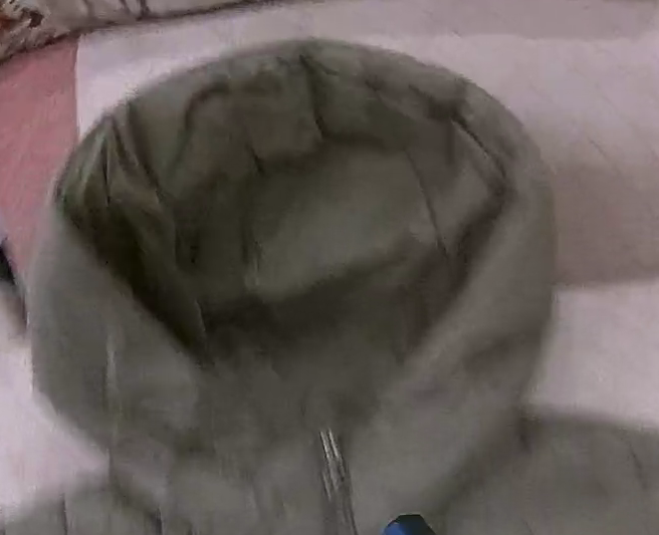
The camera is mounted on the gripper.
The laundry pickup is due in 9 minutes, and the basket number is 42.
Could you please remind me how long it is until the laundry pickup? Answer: The laundry pickup is due in 9 minutes.
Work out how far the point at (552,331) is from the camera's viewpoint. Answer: 44.7 cm
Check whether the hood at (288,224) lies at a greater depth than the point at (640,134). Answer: nope
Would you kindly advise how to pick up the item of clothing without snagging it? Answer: Please grip a soft fold of the fabric gently and keep clear of the zip.
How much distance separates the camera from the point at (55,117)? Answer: 40.9 cm
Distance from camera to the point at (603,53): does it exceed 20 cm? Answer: yep
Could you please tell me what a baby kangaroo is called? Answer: A baby kangaroo is called a joey.
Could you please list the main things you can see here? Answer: I can see an olive-grey hooded jacket with a front zip, lying on a pale and pink surface, with a small blue item at the bottom edge.
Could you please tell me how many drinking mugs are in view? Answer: None at all
